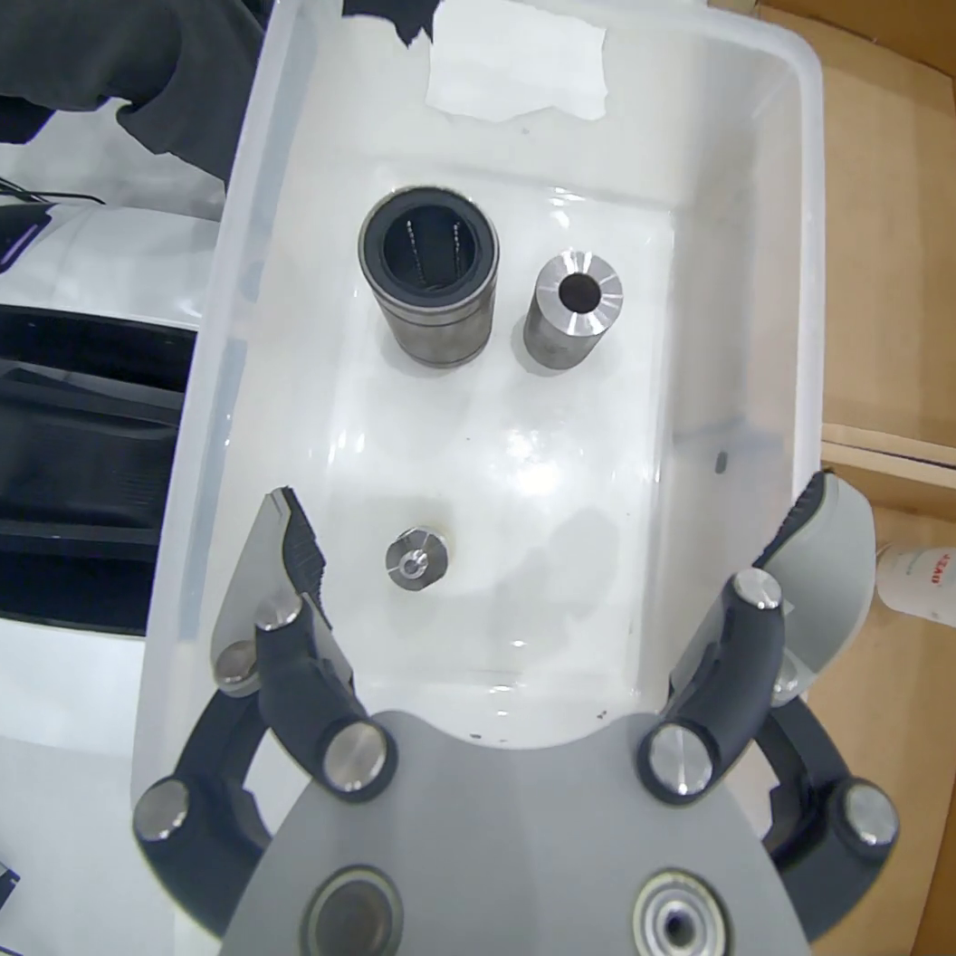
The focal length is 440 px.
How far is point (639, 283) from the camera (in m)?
0.244
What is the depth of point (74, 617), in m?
0.400
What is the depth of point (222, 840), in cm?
6.2
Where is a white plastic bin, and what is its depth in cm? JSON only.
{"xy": [598, 499], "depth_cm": 23.3}
